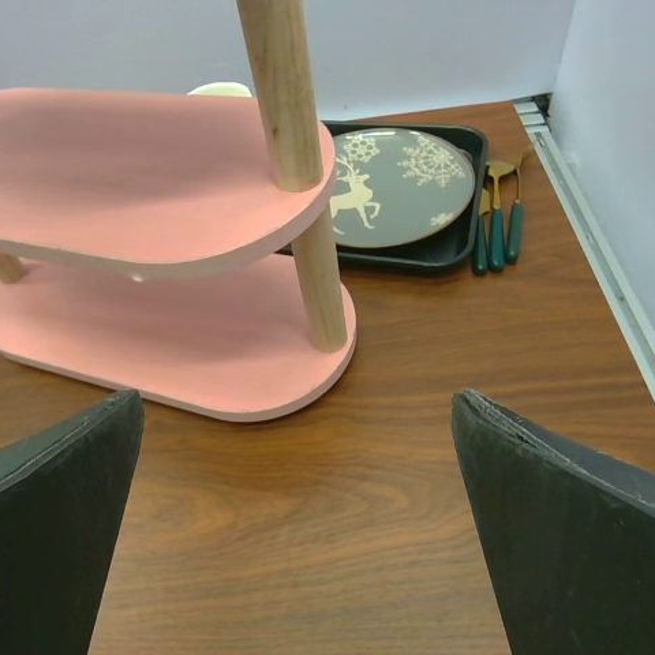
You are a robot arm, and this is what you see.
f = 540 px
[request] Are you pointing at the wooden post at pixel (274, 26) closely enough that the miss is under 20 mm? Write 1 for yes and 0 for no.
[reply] 0
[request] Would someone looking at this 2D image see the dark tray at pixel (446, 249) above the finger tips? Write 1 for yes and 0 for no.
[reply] 1
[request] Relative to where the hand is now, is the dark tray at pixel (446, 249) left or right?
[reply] Right
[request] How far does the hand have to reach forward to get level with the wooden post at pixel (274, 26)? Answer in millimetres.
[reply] Around 185 mm
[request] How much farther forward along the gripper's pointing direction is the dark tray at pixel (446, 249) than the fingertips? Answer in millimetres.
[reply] Around 322 mm
